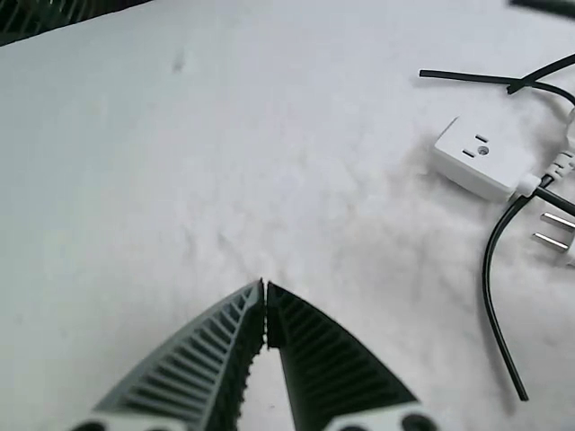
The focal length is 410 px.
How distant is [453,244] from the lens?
201 mm

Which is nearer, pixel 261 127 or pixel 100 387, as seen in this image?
pixel 100 387

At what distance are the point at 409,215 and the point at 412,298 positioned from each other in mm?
44

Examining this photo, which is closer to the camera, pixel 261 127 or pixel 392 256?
pixel 392 256

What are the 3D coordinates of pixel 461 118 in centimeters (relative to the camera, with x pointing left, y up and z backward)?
(-9.4, 4.8, -21.3)

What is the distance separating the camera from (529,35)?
0.243 meters

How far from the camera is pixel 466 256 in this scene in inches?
7.78

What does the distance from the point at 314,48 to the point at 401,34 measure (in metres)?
0.057

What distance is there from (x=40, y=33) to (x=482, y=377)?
1.367 ft

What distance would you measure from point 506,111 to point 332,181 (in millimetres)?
101

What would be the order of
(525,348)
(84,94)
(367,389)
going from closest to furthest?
(367,389), (525,348), (84,94)

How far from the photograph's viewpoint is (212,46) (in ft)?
0.992

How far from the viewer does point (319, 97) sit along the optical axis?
0.260 metres

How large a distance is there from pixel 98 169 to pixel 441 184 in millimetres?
216

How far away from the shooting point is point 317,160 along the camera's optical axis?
240 mm

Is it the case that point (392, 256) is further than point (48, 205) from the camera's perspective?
No

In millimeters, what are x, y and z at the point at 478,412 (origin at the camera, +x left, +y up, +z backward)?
(-82, -84, -169)

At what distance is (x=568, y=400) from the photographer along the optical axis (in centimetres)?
16.4

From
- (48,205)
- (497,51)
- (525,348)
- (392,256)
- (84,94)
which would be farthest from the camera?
(84,94)

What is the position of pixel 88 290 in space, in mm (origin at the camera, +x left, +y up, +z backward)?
(110, -46, -237)

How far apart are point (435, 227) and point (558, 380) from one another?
0.081m

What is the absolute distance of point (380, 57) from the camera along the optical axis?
262 mm

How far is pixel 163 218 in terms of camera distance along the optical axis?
0.247m
